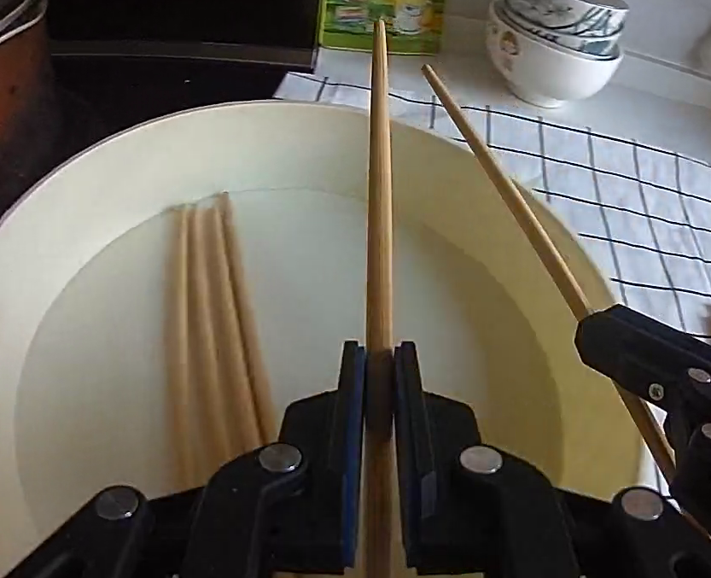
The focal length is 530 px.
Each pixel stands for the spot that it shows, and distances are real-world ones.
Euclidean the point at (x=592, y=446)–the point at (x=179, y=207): 25.0 cm
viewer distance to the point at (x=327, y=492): 7.7 cm
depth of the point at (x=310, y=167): 29.8 cm
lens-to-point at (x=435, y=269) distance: 28.9 cm
